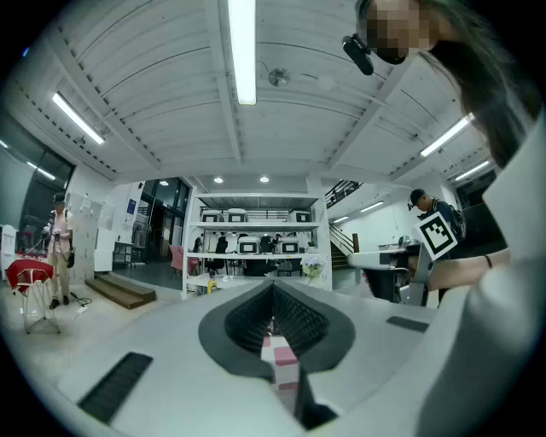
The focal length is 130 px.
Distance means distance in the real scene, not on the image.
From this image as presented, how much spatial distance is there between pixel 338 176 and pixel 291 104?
1.871 m

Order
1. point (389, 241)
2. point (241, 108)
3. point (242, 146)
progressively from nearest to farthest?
1. point (241, 108)
2. point (242, 146)
3. point (389, 241)

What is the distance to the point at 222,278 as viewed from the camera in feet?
5.989

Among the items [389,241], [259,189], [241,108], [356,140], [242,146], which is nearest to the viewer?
[241,108]

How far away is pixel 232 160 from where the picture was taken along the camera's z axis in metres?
2.530

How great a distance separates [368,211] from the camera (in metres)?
4.541

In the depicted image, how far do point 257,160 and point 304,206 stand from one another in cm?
139.9

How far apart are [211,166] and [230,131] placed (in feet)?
3.729

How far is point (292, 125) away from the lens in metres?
1.782

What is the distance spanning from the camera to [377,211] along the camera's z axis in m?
4.117

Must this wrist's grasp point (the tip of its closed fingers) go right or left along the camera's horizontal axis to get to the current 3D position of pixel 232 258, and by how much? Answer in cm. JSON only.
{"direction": "left", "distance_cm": 52.2}

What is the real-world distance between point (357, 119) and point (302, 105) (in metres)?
0.938

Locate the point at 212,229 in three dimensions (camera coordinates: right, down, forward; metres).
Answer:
(-0.959, 0.174, 1.961)

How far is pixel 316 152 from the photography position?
7.806 feet

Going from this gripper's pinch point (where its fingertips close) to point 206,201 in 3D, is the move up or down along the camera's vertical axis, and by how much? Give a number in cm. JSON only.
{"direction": "up", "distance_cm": 33.5}

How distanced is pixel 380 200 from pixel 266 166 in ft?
14.458

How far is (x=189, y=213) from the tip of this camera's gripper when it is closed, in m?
1.965

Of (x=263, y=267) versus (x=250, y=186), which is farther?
(x=250, y=186)

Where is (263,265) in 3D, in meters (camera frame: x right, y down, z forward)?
(-0.172, 0.872, 2.320)

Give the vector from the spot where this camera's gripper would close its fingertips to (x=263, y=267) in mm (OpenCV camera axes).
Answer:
(-177, 851, 2161)

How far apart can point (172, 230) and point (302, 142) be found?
22.000 ft

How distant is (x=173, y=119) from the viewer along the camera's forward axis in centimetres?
142.1

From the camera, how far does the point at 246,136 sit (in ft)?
6.605

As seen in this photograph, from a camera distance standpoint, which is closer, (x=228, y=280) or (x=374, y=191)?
(x=228, y=280)

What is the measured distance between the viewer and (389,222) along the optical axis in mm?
3645

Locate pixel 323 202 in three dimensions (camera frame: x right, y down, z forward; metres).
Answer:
(0.772, -0.237, 1.850)
